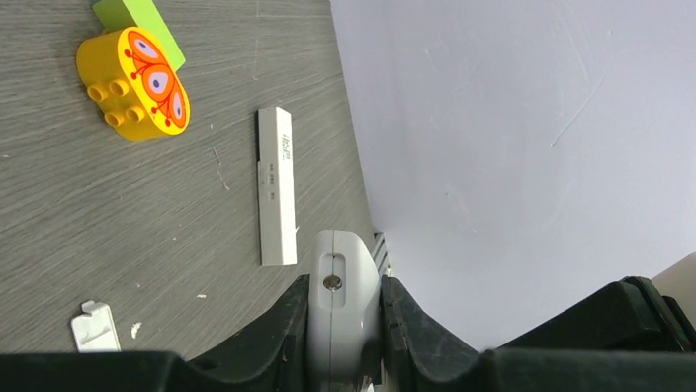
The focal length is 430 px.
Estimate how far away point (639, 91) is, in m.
0.603
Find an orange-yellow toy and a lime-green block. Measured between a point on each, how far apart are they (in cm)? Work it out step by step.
Orange-yellow toy: at (134, 88), depth ≈ 23.7 cm
Lime-green block: at (117, 12), depth ≈ 24.7 cm
Difference in the image plane ≈ 5.1 cm
Depth difference = 24.7 - 23.7 = 1.0 cm
Total distance = √(difference in the image plane² + depth difference²) = √(5.1² + 1.0²) = 5.2 cm
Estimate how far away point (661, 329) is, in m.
0.156
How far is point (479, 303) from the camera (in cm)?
80.9
